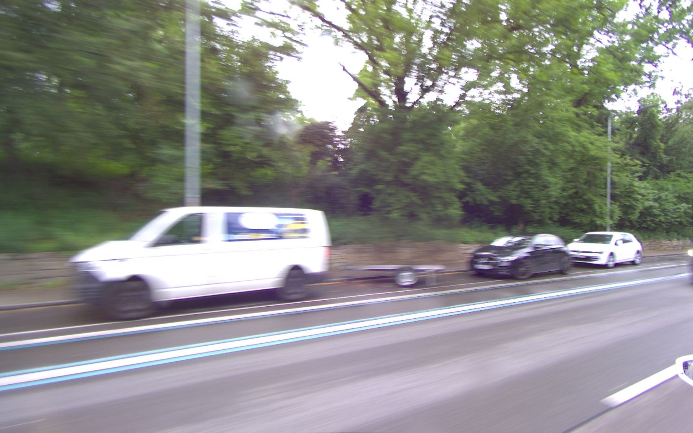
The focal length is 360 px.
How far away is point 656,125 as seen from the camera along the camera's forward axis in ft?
104

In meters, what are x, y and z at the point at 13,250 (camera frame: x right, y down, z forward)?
(-7.89, 0.72, 8.35)

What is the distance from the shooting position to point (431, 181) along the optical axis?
1447 centimetres

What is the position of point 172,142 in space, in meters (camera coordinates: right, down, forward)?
(-5.86, -2.44, 11.80)

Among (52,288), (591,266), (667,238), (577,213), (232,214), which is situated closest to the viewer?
(232,214)

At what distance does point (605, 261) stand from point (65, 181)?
20653 millimetres

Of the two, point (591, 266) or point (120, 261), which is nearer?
point (120, 261)

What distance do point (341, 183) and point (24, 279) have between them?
997 cm

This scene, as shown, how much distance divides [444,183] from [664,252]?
1622 centimetres

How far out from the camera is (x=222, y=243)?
6839 millimetres

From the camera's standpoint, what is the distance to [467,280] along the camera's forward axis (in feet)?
32.7

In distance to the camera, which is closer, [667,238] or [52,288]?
[52,288]

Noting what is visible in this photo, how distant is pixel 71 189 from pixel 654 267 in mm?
21207

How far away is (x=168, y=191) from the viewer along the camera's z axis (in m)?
9.97

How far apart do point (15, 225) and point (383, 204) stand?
11571 mm

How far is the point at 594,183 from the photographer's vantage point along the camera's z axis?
21586 mm

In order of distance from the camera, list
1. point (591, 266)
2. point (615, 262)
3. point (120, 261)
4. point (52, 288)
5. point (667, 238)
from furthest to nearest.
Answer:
1. point (667, 238)
2. point (615, 262)
3. point (591, 266)
4. point (52, 288)
5. point (120, 261)

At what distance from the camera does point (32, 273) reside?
8.49m

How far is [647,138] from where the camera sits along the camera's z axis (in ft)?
96.0

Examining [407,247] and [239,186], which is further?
[239,186]

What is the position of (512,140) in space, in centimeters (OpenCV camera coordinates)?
(802, -369, 1742)

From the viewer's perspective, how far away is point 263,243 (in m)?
7.33

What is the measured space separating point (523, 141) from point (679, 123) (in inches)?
1070
